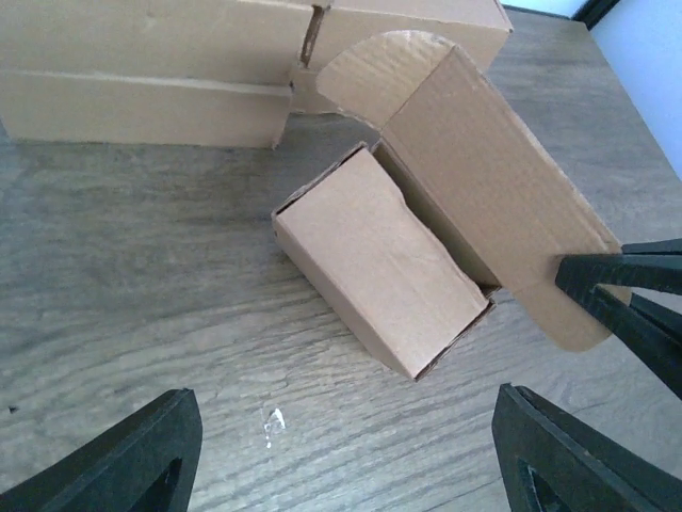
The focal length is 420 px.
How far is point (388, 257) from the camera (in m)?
0.21
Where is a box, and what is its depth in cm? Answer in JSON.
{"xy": [470, 168], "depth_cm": 18.8}
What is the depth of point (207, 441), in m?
0.24
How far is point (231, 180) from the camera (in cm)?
32.0
